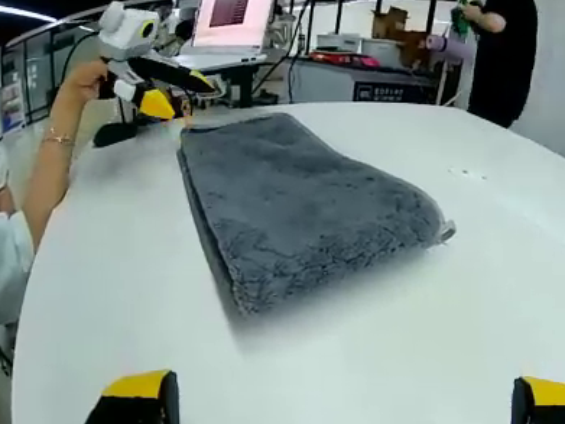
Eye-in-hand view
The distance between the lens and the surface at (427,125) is 26.1 in.
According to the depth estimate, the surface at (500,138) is 26.0 in from the camera.
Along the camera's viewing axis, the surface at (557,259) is 9.1 in out.
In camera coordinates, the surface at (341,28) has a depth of 173.3 in.
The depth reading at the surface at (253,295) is 6.8 in.
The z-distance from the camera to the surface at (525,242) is 10.3 in.
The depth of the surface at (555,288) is 7.8 in.
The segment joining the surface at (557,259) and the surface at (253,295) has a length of 12.7 in.
